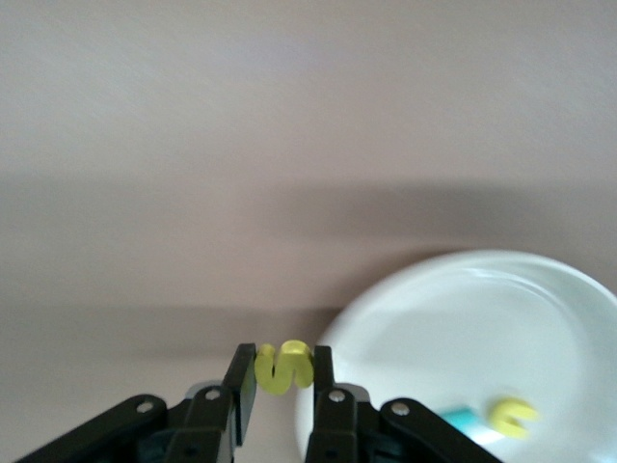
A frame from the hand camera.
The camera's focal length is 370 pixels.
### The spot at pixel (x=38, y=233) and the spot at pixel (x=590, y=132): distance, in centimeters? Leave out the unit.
30.8

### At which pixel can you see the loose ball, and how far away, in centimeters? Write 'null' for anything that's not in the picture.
null

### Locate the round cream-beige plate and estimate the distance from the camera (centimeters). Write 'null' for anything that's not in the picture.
(x=463, y=290), 21.2 cm

